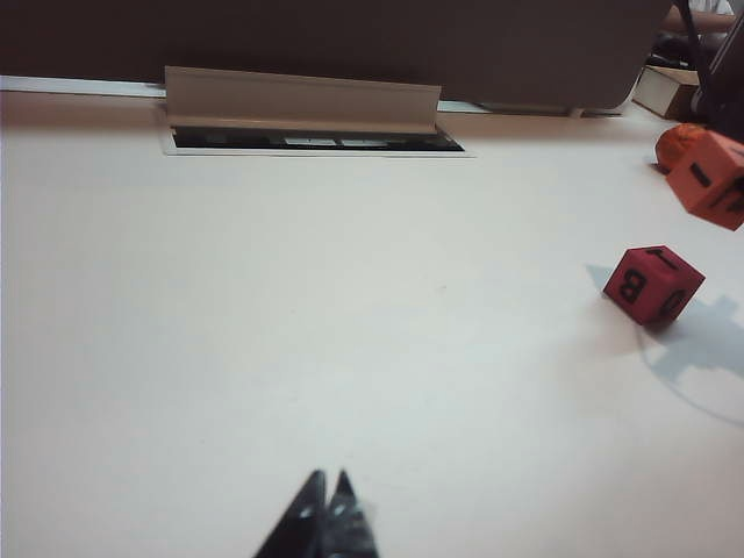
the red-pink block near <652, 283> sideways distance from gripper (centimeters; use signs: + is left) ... -24.3
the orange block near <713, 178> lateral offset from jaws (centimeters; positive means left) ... -26.2
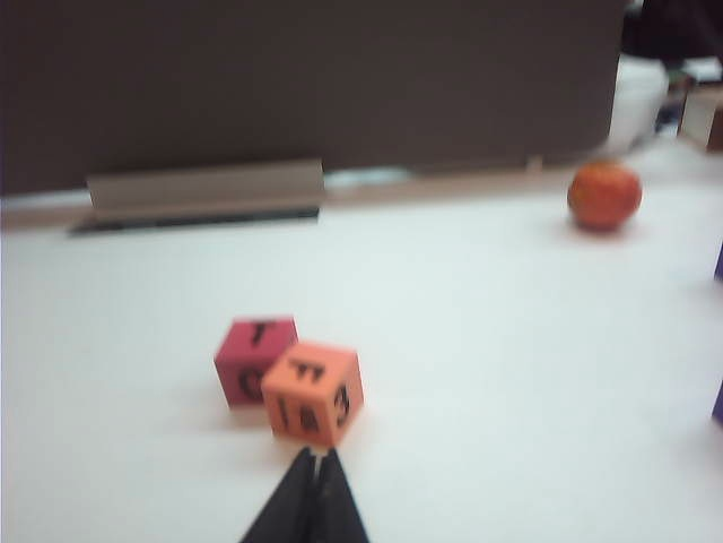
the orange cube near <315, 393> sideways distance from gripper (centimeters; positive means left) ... +2.9
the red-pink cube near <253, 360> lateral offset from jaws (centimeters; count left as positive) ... +7.9
